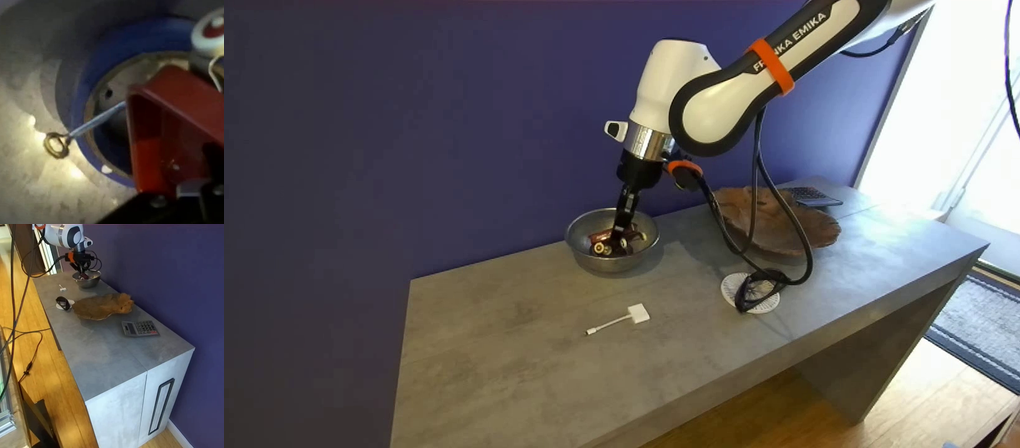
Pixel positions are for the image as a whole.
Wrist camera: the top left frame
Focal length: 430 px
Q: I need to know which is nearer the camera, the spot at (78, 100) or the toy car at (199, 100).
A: The toy car at (199, 100).
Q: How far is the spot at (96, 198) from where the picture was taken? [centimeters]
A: 24.6 cm.
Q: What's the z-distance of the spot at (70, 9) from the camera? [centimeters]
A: 20.0 cm.
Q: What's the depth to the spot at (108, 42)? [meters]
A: 0.204 m.
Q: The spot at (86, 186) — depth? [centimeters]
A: 24.4 cm.
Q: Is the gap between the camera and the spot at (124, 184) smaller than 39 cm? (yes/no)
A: Yes.
